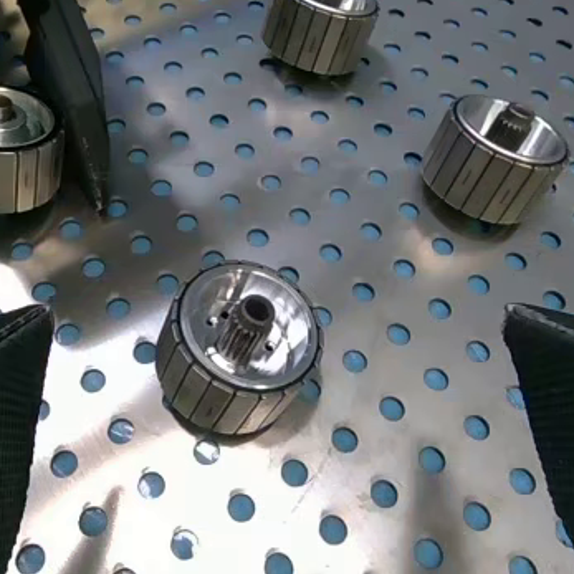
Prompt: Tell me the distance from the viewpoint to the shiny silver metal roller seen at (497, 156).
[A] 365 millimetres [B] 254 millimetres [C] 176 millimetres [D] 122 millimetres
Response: [C]

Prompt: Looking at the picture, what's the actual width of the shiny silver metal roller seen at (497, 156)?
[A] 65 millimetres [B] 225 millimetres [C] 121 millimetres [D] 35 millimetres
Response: [D]

